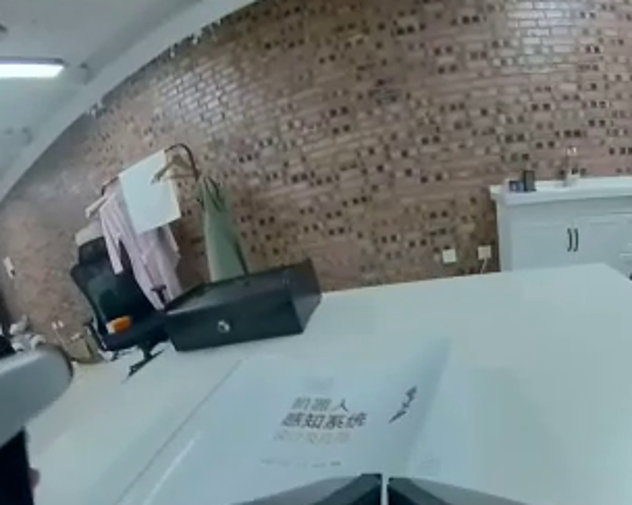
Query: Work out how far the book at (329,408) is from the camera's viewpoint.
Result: The book at (329,408) sits about 27 cm away.
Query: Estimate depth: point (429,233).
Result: Roughly 209 cm from the viewpoint.
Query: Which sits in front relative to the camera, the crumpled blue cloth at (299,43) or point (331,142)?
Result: I don't see any crumpled blue cloth in this image.
